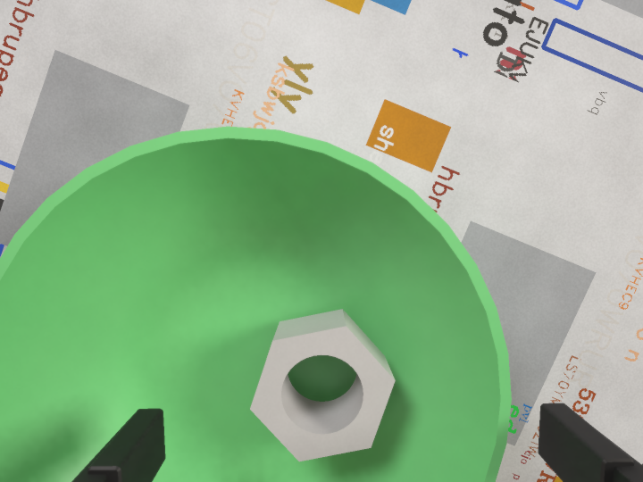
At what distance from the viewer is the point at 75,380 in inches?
5.18

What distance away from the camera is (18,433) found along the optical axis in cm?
11.9

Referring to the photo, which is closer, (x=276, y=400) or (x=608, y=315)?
(x=276, y=400)

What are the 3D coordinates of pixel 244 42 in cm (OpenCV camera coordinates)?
(-2.7, -6.8, 13.9)

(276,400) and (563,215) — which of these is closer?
(276,400)

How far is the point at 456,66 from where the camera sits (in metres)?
0.139

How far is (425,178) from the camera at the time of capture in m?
0.142

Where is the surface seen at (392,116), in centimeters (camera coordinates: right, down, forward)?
(2.5, -4.3, 14.1)

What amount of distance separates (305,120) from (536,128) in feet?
0.264

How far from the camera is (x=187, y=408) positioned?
5.72 inches

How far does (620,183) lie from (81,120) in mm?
190

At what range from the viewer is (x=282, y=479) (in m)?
0.145

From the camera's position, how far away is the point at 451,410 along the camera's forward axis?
0.125 m

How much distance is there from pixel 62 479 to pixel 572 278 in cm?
18.2

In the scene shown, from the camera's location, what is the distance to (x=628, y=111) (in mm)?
141

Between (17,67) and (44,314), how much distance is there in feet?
0.284
